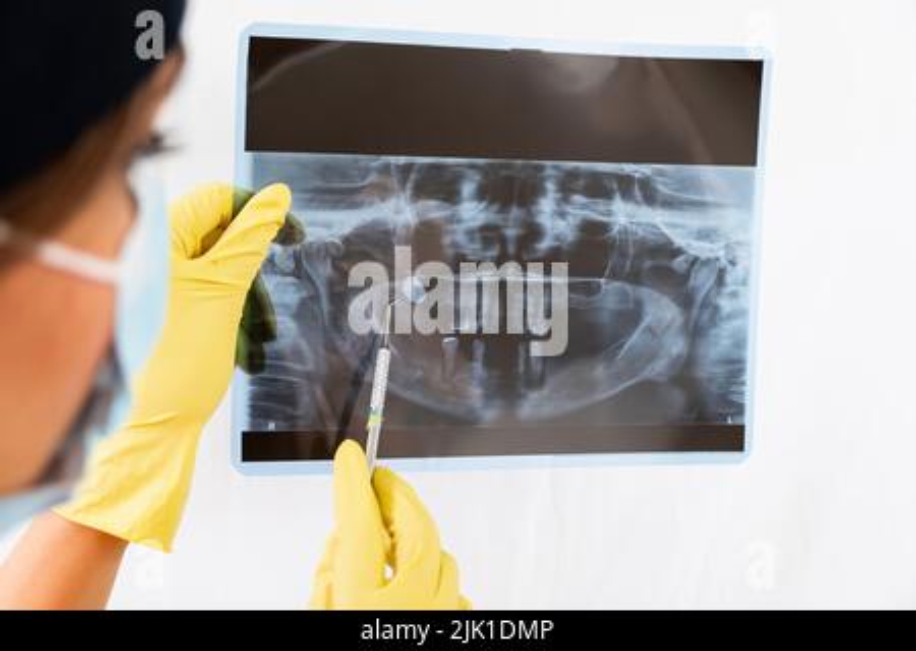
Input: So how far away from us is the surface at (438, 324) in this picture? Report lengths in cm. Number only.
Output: 65.8
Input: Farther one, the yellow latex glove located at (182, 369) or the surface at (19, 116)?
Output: yellow latex glove located at (182, 369)
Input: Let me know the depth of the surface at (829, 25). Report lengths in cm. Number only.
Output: 68.0
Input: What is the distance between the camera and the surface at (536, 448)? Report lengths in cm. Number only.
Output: 67.1
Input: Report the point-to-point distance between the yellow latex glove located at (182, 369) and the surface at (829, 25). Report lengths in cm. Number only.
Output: 34.3
